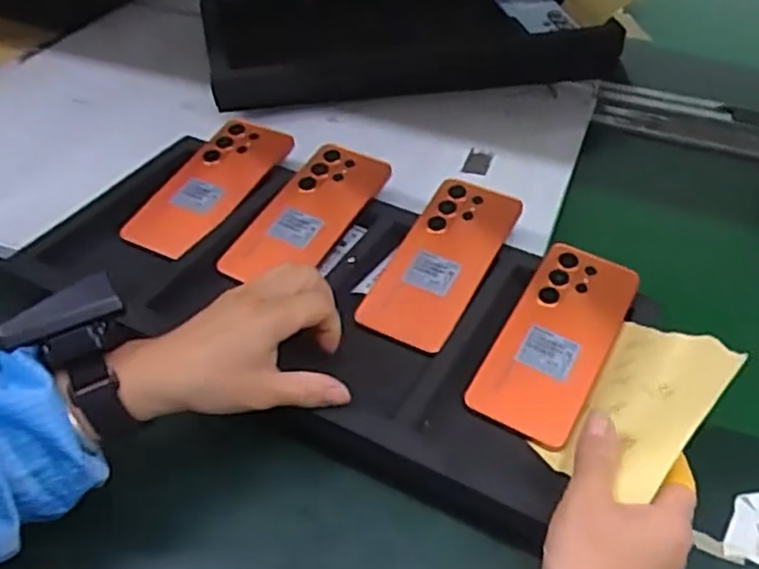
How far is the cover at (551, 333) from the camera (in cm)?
51.9
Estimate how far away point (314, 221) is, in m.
0.595
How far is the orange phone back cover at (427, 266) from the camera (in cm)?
57.0
